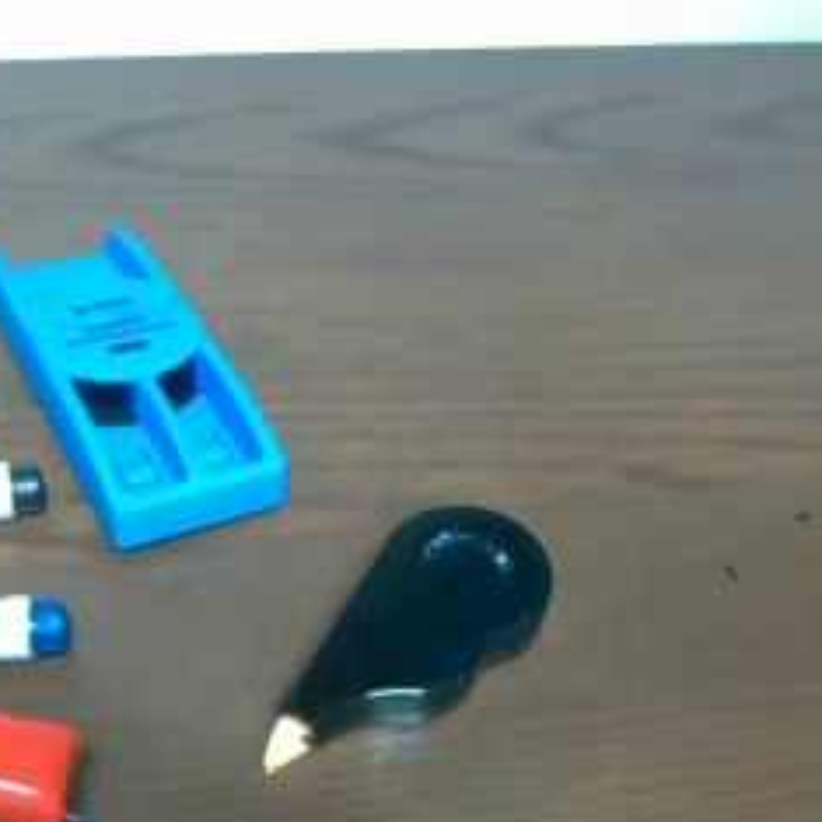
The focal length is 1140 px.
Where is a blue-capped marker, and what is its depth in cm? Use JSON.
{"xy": [15, 627], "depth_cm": 28.0}
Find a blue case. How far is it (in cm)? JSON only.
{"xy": [141, 390], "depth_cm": 33.3}
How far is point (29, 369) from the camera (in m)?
0.350
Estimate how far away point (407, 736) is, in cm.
27.9
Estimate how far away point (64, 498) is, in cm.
33.2
